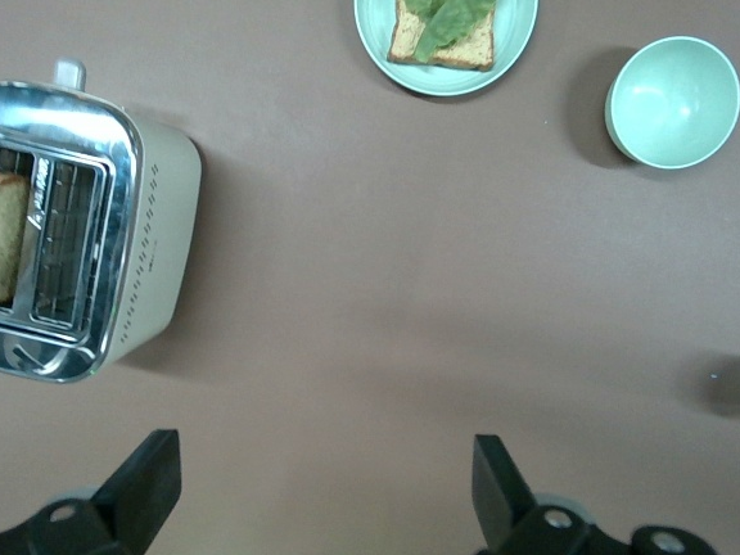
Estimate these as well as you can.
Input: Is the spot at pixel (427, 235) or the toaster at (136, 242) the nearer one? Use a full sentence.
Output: Of the spot at pixel (427, 235) and the toaster at (136, 242), the camera is closer to the toaster at (136, 242).
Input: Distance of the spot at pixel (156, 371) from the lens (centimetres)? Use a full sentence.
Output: The camera is separated from the spot at pixel (156, 371) by 61.2 centimetres.
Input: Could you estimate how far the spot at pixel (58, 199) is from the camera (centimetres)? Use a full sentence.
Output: The z-distance from the camera to the spot at pixel (58, 199) is 42.2 centimetres.
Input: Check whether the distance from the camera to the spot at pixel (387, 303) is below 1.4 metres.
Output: yes
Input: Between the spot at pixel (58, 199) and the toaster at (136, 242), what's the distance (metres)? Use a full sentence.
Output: The spot at pixel (58, 199) and the toaster at (136, 242) are 0.074 metres apart.
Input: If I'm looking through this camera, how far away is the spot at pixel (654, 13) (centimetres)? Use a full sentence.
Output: Along the camera's viewing axis, the spot at pixel (654, 13) is 56.3 centimetres out.
